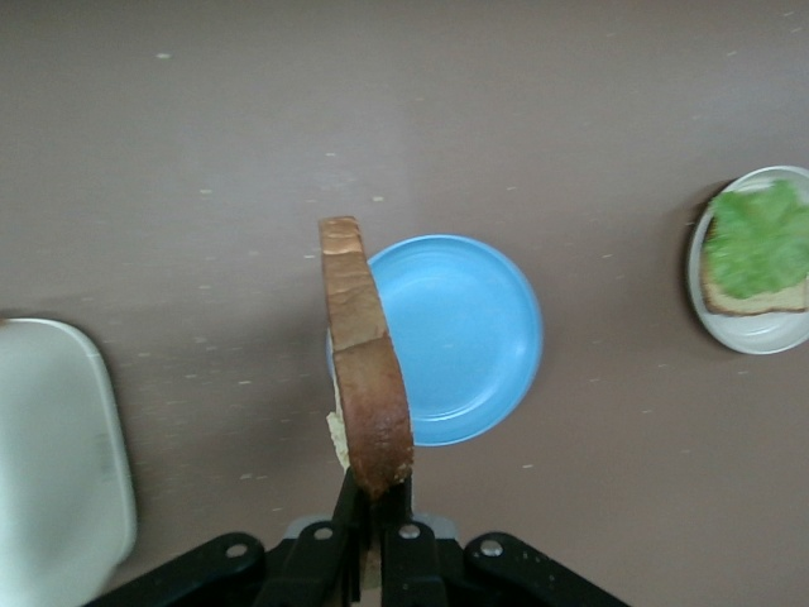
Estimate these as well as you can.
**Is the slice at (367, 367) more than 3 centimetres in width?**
no

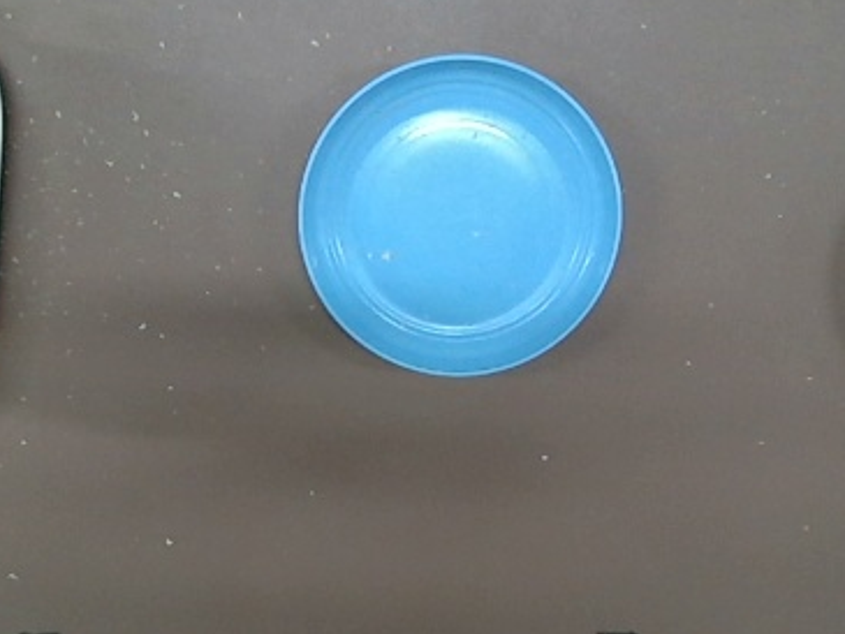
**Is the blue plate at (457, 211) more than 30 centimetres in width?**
no

